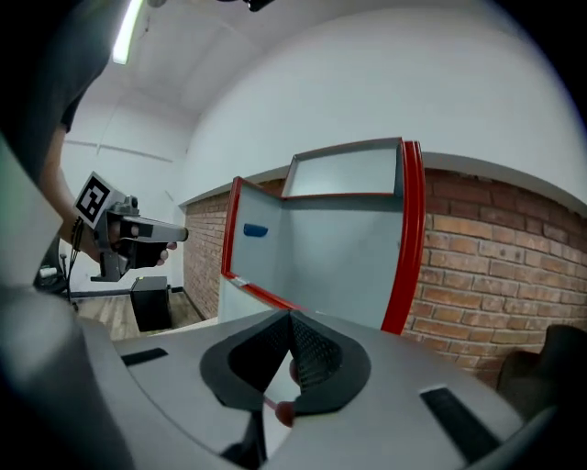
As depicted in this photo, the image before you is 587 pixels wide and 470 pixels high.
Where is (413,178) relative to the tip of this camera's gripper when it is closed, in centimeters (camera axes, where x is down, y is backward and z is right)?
(-10.9, 0.3, 12.1)

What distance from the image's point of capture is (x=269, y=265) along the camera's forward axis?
393 millimetres

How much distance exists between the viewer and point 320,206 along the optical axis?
0.358m

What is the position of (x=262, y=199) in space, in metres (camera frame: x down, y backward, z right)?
(-0.098, -0.354, -0.083)

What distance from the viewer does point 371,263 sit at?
275 mm

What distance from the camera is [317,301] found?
1.106 ft

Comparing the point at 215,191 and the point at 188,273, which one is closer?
the point at 215,191

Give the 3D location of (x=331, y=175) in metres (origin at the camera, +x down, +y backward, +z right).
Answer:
(-0.180, -0.382, 0.110)

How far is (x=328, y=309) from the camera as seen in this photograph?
1.045 ft

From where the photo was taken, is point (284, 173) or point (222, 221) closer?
point (284, 173)

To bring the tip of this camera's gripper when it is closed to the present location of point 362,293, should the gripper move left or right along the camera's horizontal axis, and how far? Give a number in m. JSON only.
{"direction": "right", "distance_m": 0.160}

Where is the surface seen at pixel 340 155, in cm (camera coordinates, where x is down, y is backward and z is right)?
(-24.9, -37.7, 14.2)

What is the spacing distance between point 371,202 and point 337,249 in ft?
0.438

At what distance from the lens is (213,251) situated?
3.844ft

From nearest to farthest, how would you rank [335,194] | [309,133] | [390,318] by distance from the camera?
[390,318]
[335,194]
[309,133]

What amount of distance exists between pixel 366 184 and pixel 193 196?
4.966 ft

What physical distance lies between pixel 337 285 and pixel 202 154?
5.672 ft

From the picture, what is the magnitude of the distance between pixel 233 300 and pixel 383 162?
47.9cm

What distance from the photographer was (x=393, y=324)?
10.4cm

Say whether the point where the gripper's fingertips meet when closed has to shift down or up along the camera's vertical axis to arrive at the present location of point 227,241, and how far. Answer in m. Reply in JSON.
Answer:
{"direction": "up", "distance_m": 0.042}

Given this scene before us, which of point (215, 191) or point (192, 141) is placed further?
point (192, 141)

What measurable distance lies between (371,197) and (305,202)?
17.4cm

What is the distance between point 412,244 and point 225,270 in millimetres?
315

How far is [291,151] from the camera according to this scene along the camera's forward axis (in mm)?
526

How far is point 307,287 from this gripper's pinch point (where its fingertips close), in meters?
0.267

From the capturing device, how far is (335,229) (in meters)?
0.329

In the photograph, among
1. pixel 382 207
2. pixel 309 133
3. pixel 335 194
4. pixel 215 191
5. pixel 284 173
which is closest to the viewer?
pixel 382 207
